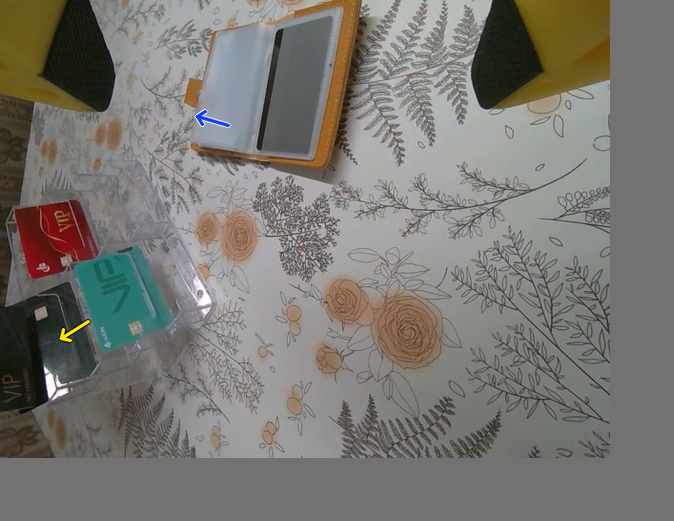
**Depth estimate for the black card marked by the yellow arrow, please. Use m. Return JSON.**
{"estimate_m": 0.294}

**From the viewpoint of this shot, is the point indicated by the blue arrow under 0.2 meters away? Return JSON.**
{"estimate": false}

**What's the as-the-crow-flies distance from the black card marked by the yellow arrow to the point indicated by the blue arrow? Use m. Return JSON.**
{"estimate_m": 0.211}

